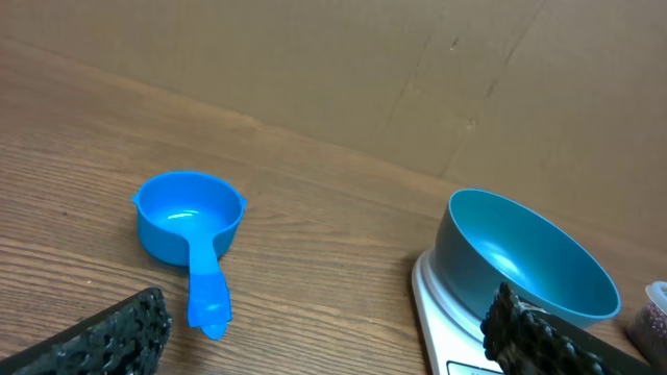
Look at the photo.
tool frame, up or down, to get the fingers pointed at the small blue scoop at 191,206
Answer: Down.
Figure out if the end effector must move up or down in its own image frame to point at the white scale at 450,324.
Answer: Down.
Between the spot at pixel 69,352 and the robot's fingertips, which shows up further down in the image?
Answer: The spot at pixel 69,352.
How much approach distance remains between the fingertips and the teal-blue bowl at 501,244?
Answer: 26.2 centimetres.
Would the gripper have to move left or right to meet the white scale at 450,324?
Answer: Right.
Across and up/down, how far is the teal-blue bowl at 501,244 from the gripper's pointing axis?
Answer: Right by 20.0 centimetres, down by 16.5 centimetres.
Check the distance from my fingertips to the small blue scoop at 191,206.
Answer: 27.1 centimetres.
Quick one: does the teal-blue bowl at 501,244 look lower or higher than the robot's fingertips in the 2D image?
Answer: Higher.
